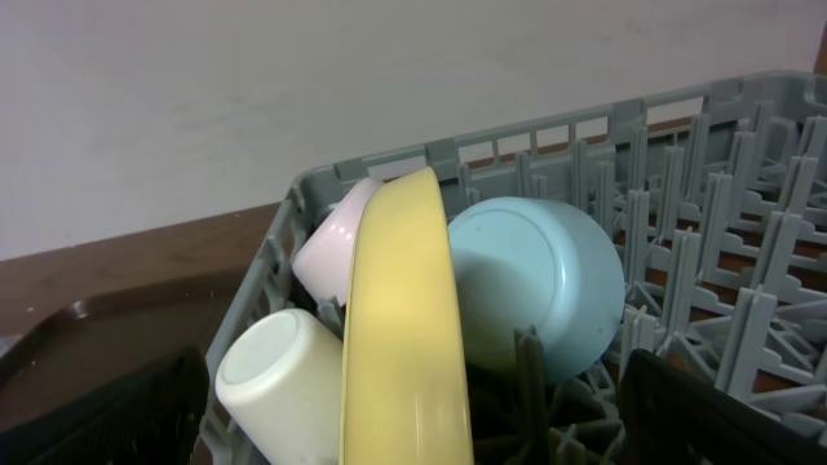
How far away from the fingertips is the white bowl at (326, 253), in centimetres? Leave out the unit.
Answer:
22.0
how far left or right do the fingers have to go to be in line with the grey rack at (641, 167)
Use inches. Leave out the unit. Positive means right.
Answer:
8.8
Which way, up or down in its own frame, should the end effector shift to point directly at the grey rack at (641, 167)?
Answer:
down
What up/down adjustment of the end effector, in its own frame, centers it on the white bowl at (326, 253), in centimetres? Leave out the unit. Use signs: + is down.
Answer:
7.1
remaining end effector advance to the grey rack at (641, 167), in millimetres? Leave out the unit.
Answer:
324
